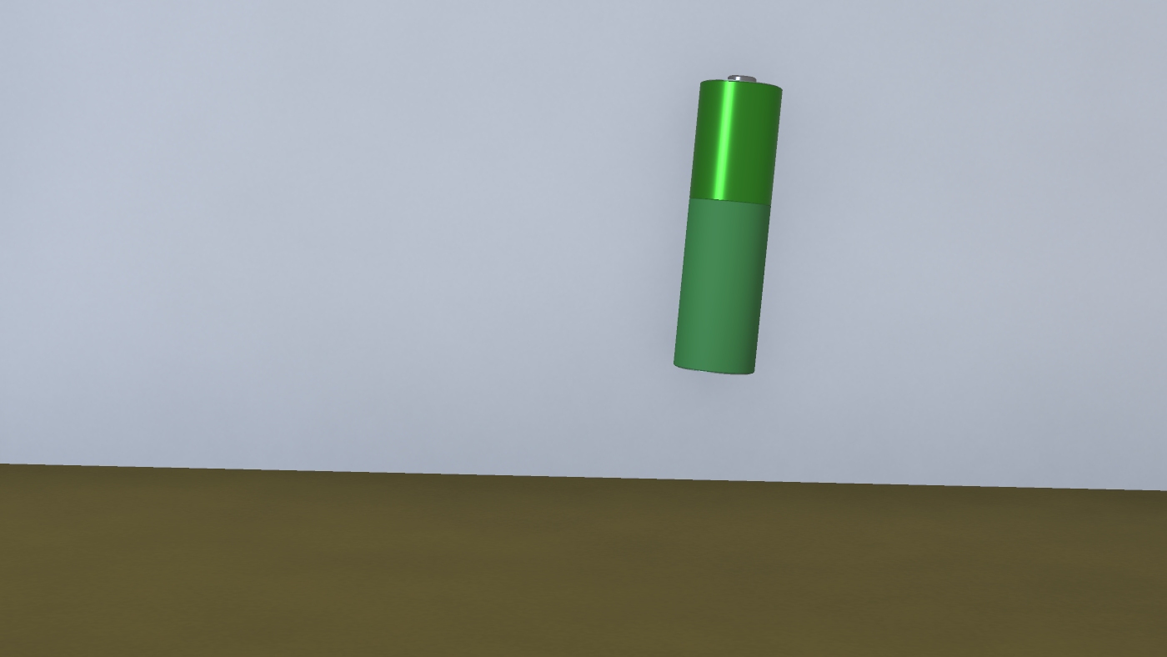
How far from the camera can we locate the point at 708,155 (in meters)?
0.251

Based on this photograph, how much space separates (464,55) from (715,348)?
6.9cm

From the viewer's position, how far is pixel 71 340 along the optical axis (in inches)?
10.45

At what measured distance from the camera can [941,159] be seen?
263 millimetres

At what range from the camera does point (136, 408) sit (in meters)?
0.266

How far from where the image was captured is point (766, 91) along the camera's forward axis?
0.249m

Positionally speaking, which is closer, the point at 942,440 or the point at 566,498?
the point at 566,498

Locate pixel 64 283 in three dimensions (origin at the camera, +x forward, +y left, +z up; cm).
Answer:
(26.5, 9.4, 0.8)

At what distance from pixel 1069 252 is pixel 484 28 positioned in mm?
112

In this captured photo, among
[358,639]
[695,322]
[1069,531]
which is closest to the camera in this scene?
[358,639]

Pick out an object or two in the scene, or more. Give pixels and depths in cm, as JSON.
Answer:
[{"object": "battery", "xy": [728, 225], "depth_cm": 25.0}]

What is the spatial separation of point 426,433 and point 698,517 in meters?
0.059

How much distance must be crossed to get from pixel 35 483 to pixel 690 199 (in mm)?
121

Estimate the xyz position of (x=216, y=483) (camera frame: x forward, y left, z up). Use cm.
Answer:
(25.2, 6.3, -2.7)

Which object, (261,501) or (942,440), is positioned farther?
(942,440)

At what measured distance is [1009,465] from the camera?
26.7cm

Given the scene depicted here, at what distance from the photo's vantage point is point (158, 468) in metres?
0.265

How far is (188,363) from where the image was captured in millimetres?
266
